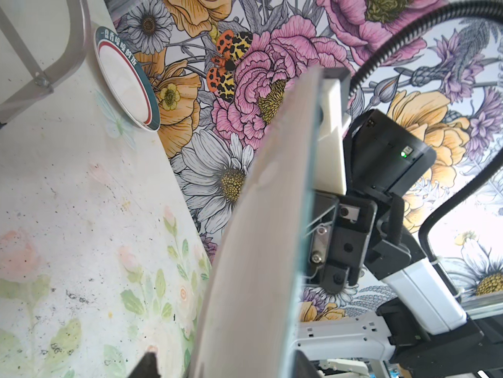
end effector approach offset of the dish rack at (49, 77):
20 cm
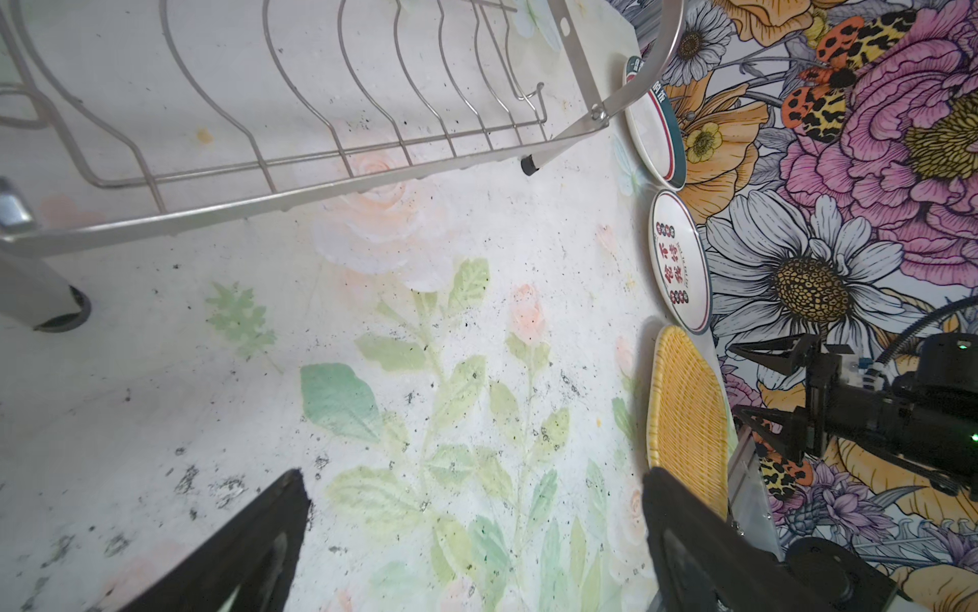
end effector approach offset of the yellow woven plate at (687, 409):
26 cm
